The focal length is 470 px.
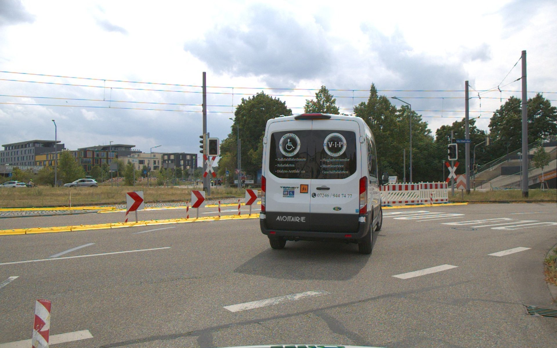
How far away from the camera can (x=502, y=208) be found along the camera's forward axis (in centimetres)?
2063

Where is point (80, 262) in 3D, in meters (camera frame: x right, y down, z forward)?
(-3.36, 1.44, 7.77)

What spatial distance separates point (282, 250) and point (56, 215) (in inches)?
403

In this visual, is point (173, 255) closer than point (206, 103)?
Yes

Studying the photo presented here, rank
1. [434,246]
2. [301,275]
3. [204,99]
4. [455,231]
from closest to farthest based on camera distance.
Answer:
[301,275] → [434,246] → [455,231] → [204,99]

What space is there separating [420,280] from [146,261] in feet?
14.4

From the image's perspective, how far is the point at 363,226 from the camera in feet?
25.7

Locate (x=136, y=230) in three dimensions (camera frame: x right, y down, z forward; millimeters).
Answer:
(-3875, 1503, 12415)

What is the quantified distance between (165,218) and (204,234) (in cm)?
316

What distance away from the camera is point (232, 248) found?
9199 mm

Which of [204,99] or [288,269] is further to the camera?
[204,99]

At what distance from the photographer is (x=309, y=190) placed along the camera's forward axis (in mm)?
8013

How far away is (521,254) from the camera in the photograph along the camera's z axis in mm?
8811

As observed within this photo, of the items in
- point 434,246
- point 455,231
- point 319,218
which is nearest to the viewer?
point 319,218

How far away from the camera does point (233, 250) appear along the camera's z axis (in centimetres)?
888

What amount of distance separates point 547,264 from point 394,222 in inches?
281

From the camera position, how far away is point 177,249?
9.00 meters

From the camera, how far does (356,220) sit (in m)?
7.86

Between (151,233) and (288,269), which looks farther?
(151,233)

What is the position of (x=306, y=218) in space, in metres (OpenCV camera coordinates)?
(0.40, 0.78, 8.07)

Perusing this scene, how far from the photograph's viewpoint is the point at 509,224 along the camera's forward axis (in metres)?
14.3

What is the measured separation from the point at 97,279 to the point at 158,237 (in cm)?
389

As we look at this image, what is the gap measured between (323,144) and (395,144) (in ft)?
159
